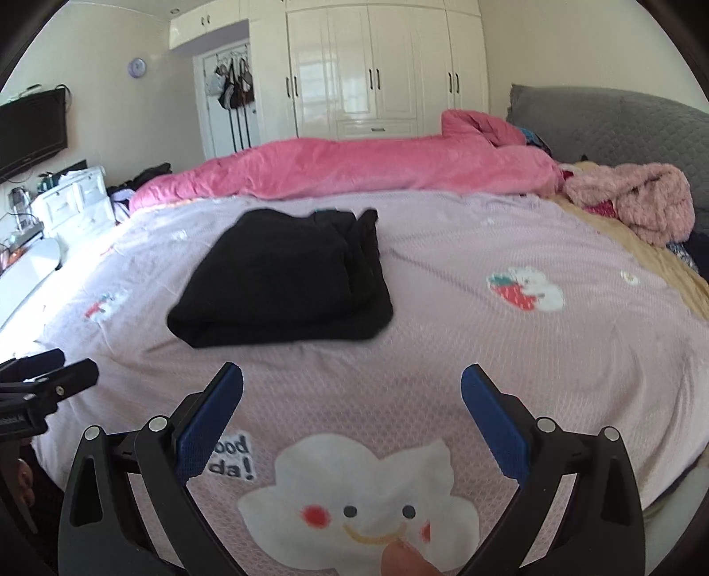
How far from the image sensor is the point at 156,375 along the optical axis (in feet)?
0.614

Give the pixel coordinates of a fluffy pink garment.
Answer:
(638, 200)

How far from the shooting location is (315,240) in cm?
26.2

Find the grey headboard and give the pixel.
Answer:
(612,124)

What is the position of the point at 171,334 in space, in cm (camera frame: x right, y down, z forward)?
(-19.5, 4.7, 24.5)

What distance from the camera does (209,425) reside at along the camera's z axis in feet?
0.246

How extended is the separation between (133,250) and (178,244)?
0.479 ft

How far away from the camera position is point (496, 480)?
0.106 m

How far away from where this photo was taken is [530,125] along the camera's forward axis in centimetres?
126.7

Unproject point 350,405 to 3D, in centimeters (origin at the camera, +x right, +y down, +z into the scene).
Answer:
(-0.1, 7.3, 16.4)

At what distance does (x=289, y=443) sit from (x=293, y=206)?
46.7cm

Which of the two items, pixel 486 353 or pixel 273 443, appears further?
pixel 486 353

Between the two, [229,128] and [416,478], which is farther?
[229,128]

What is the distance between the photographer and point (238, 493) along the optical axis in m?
0.116

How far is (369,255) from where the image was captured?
27.6cm

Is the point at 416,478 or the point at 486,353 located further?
the point at 486,353

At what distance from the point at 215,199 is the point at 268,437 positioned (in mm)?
672

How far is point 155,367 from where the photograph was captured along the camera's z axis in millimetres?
196

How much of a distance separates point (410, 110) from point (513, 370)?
2775mm
